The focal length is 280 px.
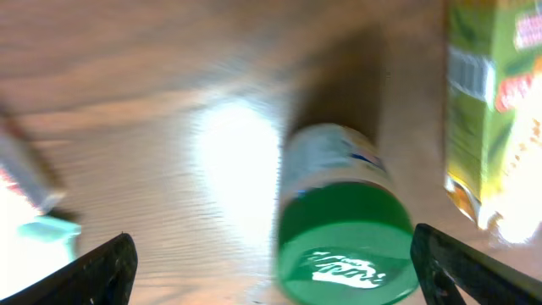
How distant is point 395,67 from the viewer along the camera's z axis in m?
0.149

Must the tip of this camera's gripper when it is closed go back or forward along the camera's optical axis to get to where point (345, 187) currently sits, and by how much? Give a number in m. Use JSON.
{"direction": "forward", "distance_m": 0.024}

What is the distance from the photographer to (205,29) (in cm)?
14.2

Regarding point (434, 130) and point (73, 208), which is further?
point (73, 208)

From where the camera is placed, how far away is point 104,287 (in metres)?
0.080

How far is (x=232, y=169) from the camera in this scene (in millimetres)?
191

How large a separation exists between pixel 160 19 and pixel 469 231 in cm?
26.2

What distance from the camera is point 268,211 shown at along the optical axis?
211 millimetres

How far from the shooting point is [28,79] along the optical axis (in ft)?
0.528

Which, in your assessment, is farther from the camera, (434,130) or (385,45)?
(434,130)

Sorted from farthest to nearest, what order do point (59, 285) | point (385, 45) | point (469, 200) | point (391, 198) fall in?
point (469, 200) → point (385, 45) → point (391, 198) → point (59, 285)

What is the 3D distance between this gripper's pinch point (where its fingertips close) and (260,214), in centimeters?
12.0

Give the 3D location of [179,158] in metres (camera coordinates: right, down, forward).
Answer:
(-0.060, 0.005, 0.188)

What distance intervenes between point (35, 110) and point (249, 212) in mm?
157

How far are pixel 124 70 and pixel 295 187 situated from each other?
0.117 metres

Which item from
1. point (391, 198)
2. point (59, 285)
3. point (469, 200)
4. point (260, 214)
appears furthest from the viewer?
point (260, 214)

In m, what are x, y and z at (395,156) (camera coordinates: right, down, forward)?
(0.084, 0.003, 0.180)

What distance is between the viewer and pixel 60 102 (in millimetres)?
169

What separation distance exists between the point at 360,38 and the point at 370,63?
0.048ft

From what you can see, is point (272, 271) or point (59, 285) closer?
point (59, 285)

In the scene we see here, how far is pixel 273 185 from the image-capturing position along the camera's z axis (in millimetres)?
198

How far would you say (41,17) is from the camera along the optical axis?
14.2 cm

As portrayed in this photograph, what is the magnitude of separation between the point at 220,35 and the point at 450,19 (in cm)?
11.6

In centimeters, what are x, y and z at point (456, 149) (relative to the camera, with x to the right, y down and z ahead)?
(11.2, -0.1, 16.3)

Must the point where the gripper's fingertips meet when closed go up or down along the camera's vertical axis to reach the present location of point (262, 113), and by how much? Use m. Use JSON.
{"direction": "up", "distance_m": 0.058}

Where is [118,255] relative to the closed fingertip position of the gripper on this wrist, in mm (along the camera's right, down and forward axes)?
(-46, -3, -11)

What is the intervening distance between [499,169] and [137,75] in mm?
204
